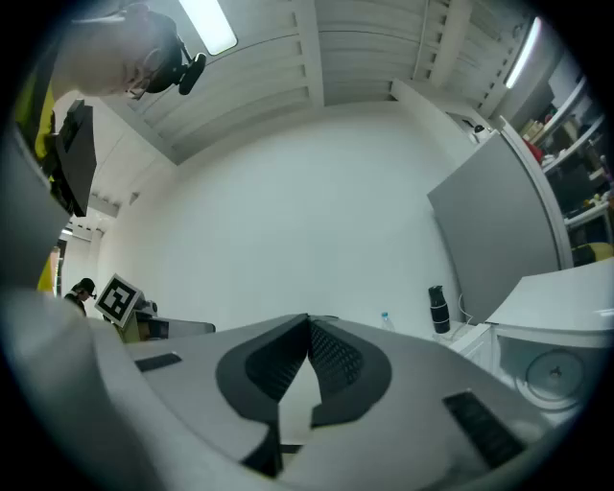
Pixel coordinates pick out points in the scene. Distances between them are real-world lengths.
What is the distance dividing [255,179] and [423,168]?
122.3 cm

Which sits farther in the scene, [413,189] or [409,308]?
[413,189]

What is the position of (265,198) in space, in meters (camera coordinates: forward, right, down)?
(0.854, -0.260, -0.277)

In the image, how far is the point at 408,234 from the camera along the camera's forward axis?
28.72 inches

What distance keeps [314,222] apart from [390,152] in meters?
0.81

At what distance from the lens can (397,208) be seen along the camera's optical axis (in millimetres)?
772

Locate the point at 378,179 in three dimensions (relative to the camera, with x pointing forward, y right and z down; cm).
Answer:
(83.0, 45.4, -41.0)

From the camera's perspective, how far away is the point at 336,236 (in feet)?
2.48

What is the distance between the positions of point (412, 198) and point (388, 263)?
469mm

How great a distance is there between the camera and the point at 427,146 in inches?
35.26

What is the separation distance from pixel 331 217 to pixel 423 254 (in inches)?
22.55

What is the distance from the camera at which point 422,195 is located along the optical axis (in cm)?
77.9

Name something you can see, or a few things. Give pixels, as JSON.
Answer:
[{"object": "turntable", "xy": [553, 369]}]

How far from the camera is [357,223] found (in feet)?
2.51

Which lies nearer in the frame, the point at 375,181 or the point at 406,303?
the point at 406,303

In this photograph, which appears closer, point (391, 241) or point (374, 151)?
point (391, 241)

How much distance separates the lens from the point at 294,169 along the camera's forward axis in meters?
0.90

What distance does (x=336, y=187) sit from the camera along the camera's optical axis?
836mm
